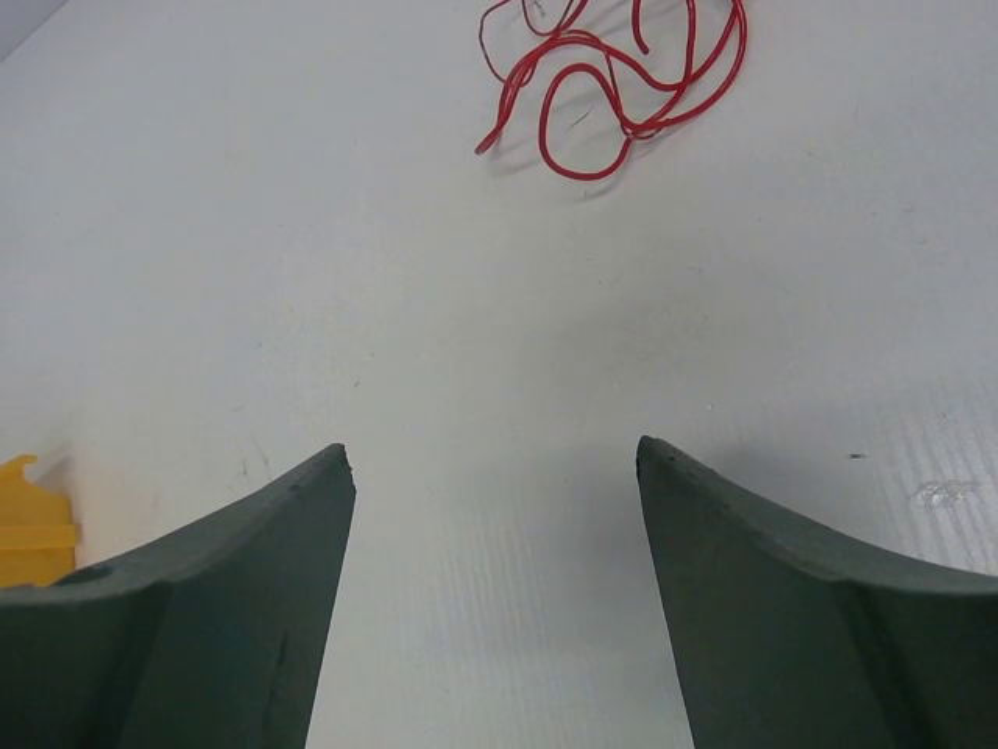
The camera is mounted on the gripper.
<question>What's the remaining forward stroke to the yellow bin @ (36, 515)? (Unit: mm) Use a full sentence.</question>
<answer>The gripper's remaining advance to be level with the yellow bin @ (36, 515) is 92 mm.</answer>
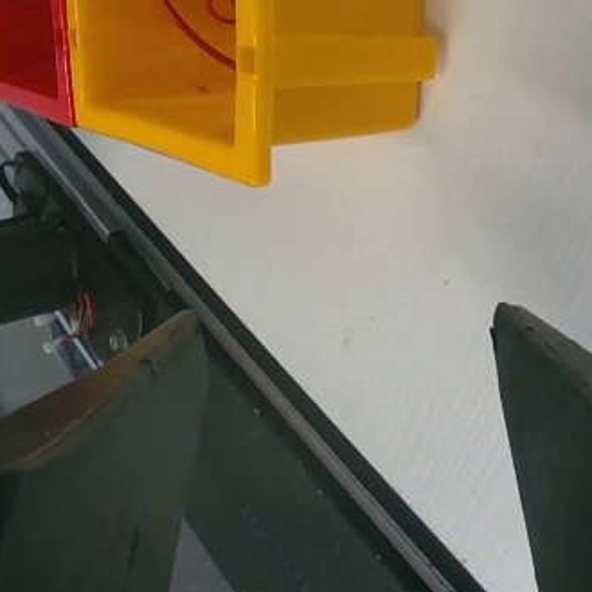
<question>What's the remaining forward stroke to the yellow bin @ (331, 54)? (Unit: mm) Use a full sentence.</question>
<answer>The gripper's remaining advance to be level with the yellow bin @ (331, 54) is 88 mm.</answer>
